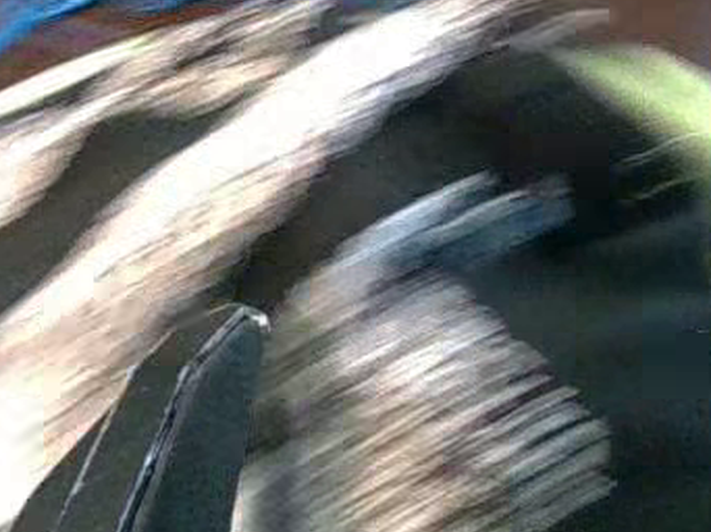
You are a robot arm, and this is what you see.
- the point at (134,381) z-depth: 9.0 cm
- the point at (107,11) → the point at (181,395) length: 46.9 cm
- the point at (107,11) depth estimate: 51.2 cm
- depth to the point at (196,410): 9.1 cm
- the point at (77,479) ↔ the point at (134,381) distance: 1.3 cm
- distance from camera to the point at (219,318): 10.7 cm
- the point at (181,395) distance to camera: 8.9 cm
